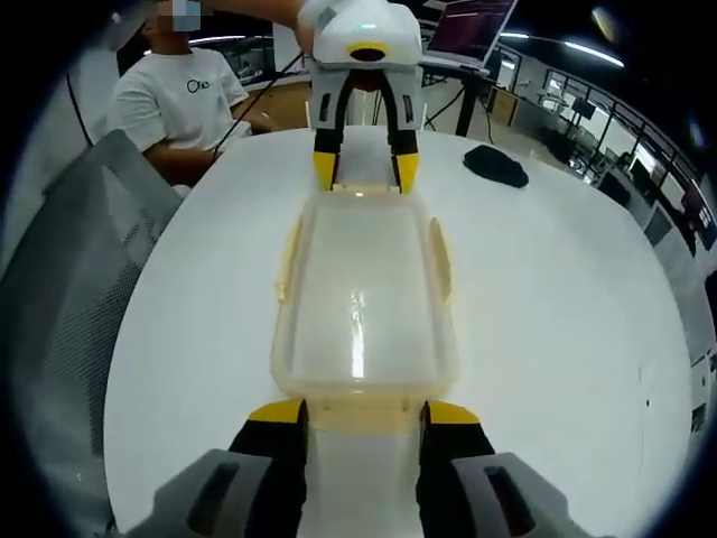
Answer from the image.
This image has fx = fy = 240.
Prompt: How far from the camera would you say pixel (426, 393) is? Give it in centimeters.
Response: 12

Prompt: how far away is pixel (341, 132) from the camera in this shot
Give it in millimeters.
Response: 179

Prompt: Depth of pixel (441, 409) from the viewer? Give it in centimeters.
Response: 9

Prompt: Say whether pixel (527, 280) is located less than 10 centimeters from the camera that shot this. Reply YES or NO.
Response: NO.

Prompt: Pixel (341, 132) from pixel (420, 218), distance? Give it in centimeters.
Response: 11

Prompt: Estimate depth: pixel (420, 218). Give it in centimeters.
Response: 21

